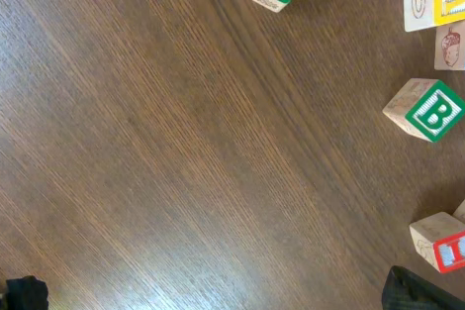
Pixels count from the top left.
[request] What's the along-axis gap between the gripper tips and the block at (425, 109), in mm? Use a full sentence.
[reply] Looking down the gripper's axis, the fingertips are behind the block at (425, 109) by 138 millimeters.
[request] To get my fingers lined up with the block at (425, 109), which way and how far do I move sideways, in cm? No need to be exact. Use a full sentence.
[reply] Relative to the jaws, the side-to-side position of the block at (425, 109) is 15 centimeters to the right.
